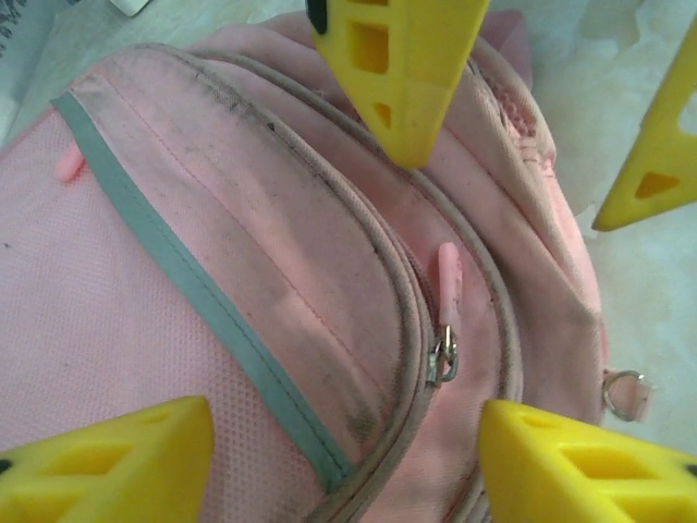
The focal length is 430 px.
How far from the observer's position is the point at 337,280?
0.391ft

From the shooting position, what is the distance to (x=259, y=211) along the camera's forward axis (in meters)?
0.13

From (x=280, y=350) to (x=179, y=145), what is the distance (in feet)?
0.27

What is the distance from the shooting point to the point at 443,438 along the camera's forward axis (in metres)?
0.12

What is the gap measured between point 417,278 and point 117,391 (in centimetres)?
9.5

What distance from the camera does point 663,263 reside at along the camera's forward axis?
159 mm

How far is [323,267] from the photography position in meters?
0.12

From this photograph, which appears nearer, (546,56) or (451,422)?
(451,422)

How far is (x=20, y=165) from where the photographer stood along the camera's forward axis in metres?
0.20

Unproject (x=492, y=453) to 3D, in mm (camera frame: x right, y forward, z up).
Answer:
(31, 87, -39)

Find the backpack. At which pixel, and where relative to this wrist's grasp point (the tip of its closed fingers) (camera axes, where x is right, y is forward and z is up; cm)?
[218, 328], offset (-3.3, 2.0, 1.7)

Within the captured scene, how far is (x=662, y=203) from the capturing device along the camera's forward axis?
0.07 metres

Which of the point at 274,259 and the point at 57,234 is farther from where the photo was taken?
the point at 57,234

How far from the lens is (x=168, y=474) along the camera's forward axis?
0.240 feet

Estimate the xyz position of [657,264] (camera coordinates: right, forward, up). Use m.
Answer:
(0.119, 0.160, 0.000)

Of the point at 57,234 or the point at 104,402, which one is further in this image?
the point at 57,234

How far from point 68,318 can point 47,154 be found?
0.292ft

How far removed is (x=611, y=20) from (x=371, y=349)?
0.21 metres
